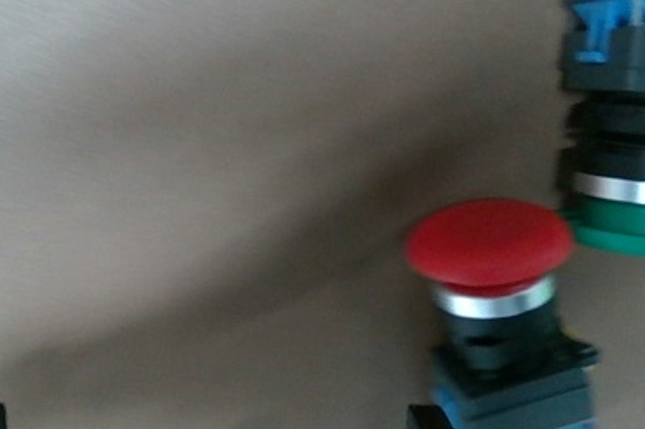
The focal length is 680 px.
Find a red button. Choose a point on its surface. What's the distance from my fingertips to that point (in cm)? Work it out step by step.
Where the fingertips would meet: pixel (208, 420), depth ~ 16.4 cm
Red button: pixel (487, 248), depth ~ 16.1 cm
Ahead = object depth - fingertip depth = 16.1 - 16.4 = -0.3 cm
Right of the fingertips ~ 6.7 cm
Down from the fingertips ~ -4.2 cm
Distance = sqrt(ahead**2 + right**2 + down**2) = sqrt((-0.3)**2 + 6.7**2 + (-4.2)**2) = 7.9 cm
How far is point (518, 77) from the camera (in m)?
0.180
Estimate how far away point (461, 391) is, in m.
0.169
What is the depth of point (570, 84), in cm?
17.7
